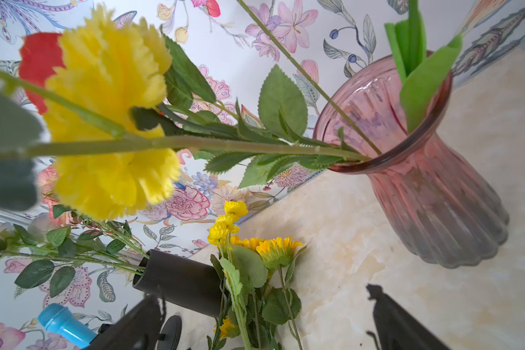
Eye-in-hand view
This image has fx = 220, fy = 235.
lateral offset of the pink vase at [445, 211] from the gripper fingers, in centimeters?

right by 15.6

From the fingertips, how far forward (along the gripper axis) is the pink vase at [445, 211], in centimeters? Digits only.

9.9

After a 20 cm push forward along its pointing axis, is the end effector still shy of the dark vase at [184, 281]? Return a boolean.

true

How should I move, left or right, to get my gripper in line with the ruffled yellow flower at [276, 250]?

right

Which way is the yellow pompom flower at [235, 208], left or right of the gripper jaws?

left

